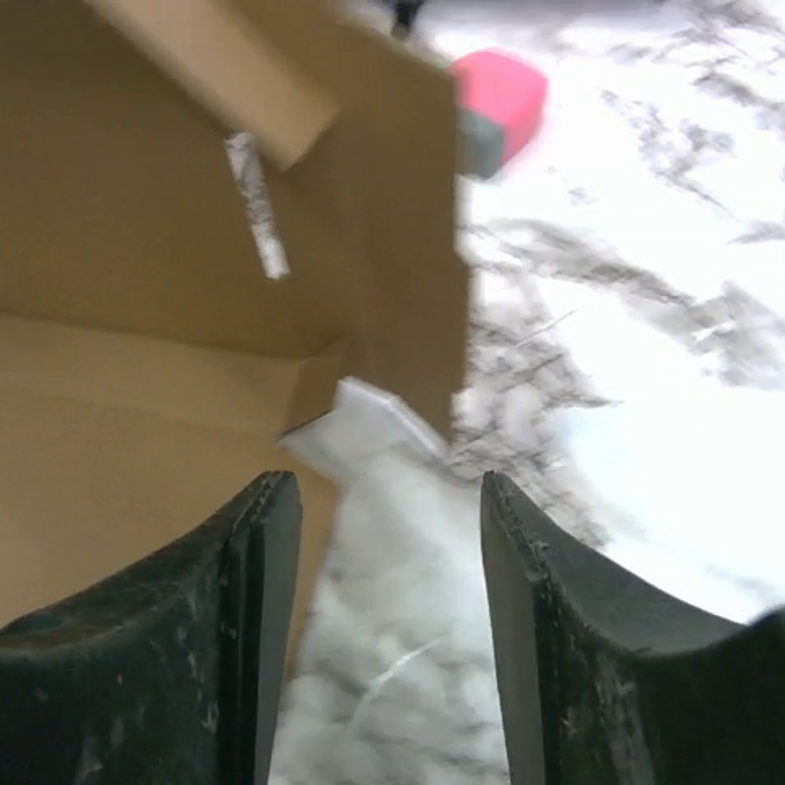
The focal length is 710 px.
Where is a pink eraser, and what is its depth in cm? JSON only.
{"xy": [502, 85], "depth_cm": 28.5}
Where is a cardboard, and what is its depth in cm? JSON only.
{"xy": [44, 368], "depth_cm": 25.0}
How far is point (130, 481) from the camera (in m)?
0.227
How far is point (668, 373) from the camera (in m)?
0.240
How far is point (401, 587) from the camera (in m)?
0.207
